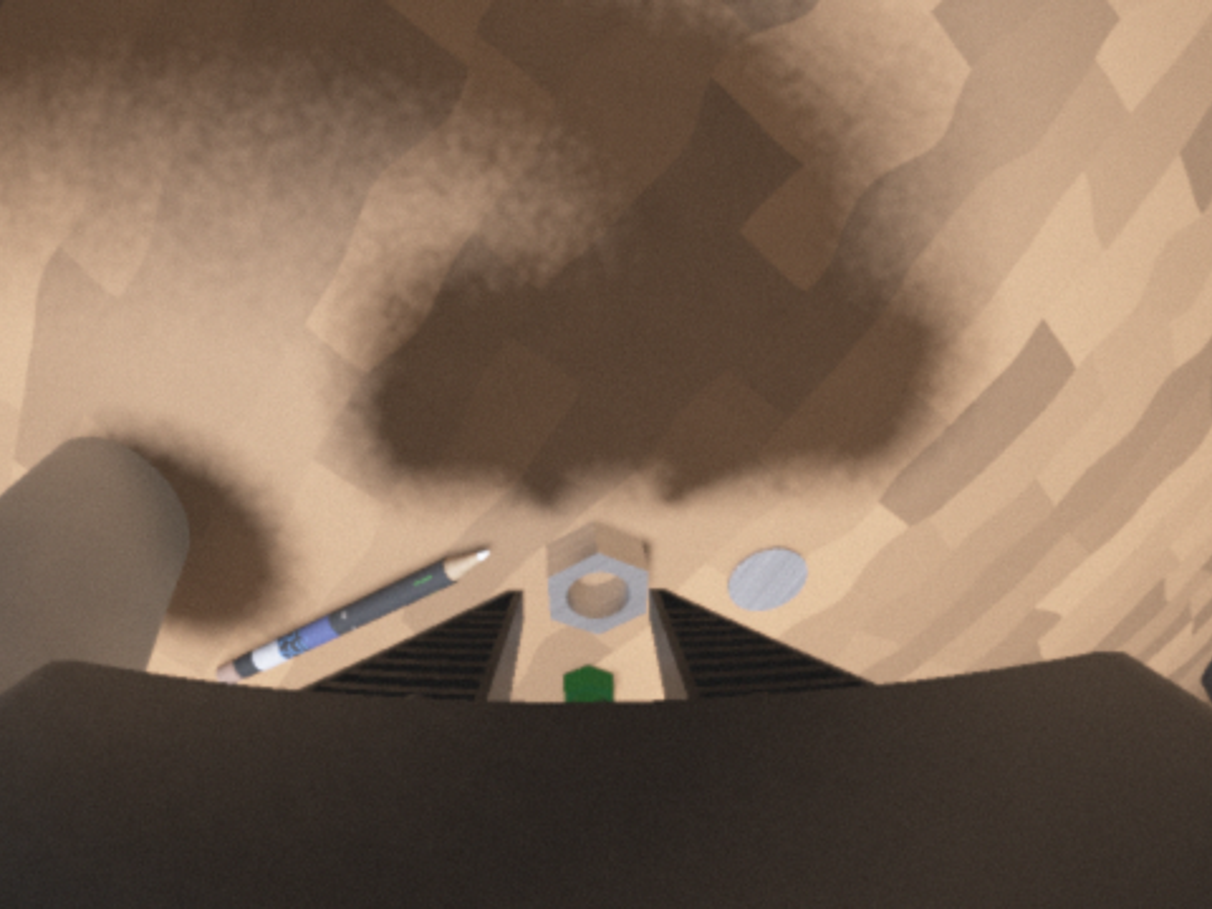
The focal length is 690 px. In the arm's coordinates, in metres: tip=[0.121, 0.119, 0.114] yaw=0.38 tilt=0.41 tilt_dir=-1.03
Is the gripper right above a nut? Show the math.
Nut: at (597, 599)
Going straight down, the gripper lands at: (574, 490)
Gap right in the image ~ 0.005 m
Gap up in the image ~ -0.032 m
Image right, in the arm's axes = (cos(yaw), sin(yaw)) = (cos(0.38), sin(0.38)) = (0.929, 0.371)
Image up, in the arm's axes = (-sin(yaw), cos(yaw)) = (-0.371, 0.929)
Move = gap right * image right + gap up * image up = 0.005 * (0.929, 0.371) + (-0.032) * (-0.371, 0.929) = (0.017, -0.028) m
New position = tip + move = (0.121, 0.119) + (0.017, -0.028) = (0.138, 0.091) m
Length of the move = sqrt(0.017**2 + (-0.028)**2) = 0.033 m
Lined up (within 0.02 m)? 0.033 >= 0.02, so no
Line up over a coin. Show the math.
Coin: at (766, 579)
Going straight down, the gripper lands at: (574, 490)
Gap right in the image ~ 0.055 m
Gap up in the image ~ -0.034 m
Image right, in the arm's axes = (cos(yaw), sin(yaw)) = (cos(0.38), sin(0.38)) = (0.929, 0.371)
Image up, in the arm's axes = (-sin(yaw), cos(yaw)) = (-0.371, 0.929)
Move = gap right * image right + gap up * image up = 0.055 * (0.929, 0.371) + (-0.034) * (-0.371, 0.929) = (0.064, -0.011) m
New position = tip + move = (0.121, 0.119) + (0.064, -0.011) = (0.185, 0.108) m
Length of the move = sqrt(0.064**2 + (-0.011)**2) = 0.065 m
Lined up to begin with (within 0.02 m)? 0.065 >= 0.02, so no
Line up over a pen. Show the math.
Pen: at (349, 617)
Going straight down, the gripper lands at: (574, 490)
Gap right in the image ~ -0.064 m
Gap up in the image ~ -0.037 m
Image right, in the arm's axes = (cos(yaw), sin(yaw)) = (cos(0.38), sin(0.38)) = (0.929, 0.371)
Image up, in the arm's axes = (-sin(yaw), cos(yaw)) = (-0.371, 0.929)
Move = gap right * image right + gap up * image up = -0.064 * (0.929, 0.371) + (-0.037) * (-0.371, 0.929) = (-0.046, -0.058) m
New position = tip + move = (0.121, 0.119) + (-0.046, -0.058) = (0.075, 0.061) m
Length of the move = sqrt((-0.046)**2 + (-0.058)**2) = 0.074 m
Lined up to begin with (within 0.02 m)? 0.074 >= 0.02, so no
